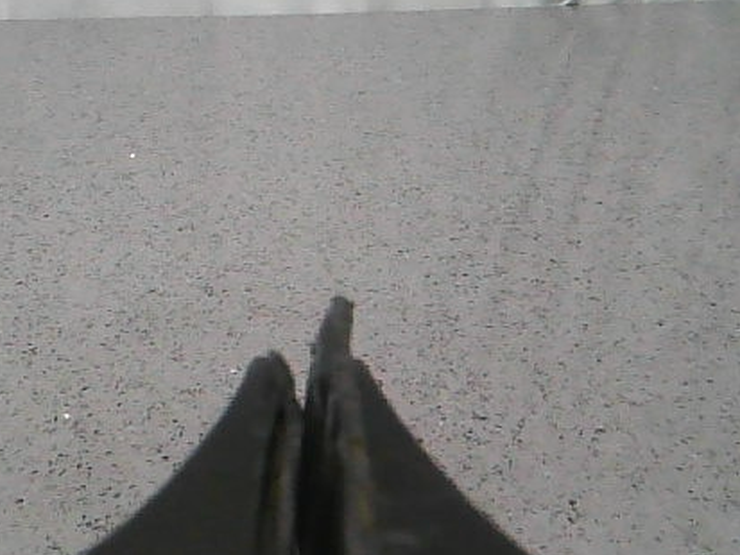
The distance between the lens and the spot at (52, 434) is 0.355 meters.
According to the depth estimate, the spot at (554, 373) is 0.395 meters from the camera.
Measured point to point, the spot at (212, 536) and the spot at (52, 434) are 0.310 meters apart.
